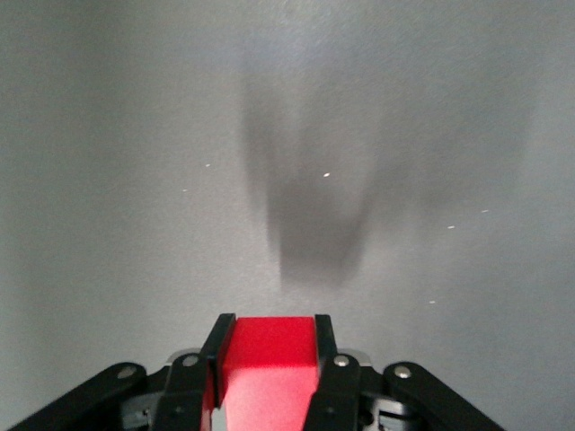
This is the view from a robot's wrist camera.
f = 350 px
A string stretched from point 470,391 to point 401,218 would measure 0.117 meters.
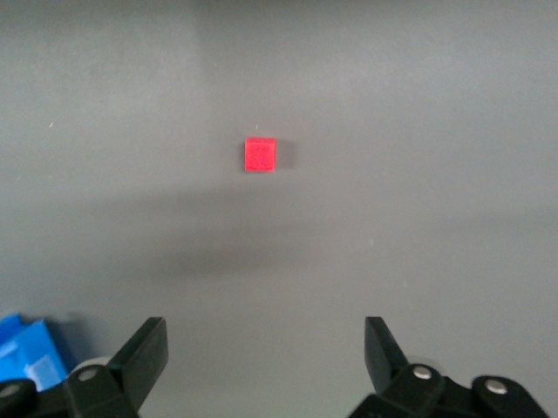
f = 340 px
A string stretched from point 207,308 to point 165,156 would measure 0.234 meters.
